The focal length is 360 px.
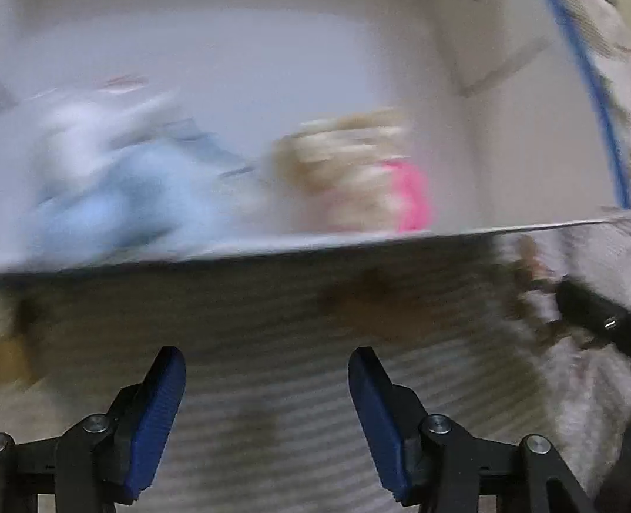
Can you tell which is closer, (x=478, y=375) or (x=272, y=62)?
(x=478, y=375)

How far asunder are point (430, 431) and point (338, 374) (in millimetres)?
100

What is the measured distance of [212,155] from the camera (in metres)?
0.147

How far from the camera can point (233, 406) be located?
150mm

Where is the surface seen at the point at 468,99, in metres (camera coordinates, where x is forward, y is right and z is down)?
(0.245, 0.122, -0.120)

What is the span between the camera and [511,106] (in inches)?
8.26

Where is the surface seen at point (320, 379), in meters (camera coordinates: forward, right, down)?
(0.167, 0.003, 0.059)

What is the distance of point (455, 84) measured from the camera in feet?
0.826

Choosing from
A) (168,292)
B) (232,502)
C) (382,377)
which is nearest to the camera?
(382,377)

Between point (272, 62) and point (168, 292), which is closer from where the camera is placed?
point (168, 292)

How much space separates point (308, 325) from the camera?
0.179m

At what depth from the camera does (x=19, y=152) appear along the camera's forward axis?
152 mm

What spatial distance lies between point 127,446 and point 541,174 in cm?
24.9

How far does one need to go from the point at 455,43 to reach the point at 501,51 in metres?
0.051

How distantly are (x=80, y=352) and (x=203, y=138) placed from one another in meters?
0.116

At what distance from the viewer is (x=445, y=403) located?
0.565 feet

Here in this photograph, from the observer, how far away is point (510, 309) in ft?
0.685

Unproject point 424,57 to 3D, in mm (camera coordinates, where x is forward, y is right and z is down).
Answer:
(246, 90, -155)

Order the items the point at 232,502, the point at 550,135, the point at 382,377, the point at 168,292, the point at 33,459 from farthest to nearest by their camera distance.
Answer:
the point at 550,135 → the point at 168,292 → the point at 232,502 → the point at 382,377 → the point at 33,459

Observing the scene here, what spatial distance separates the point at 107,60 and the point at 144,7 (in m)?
0.051

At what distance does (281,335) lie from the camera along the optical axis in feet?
0.566

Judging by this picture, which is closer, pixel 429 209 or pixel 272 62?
pixel 272 62

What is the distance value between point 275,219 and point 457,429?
0.144m
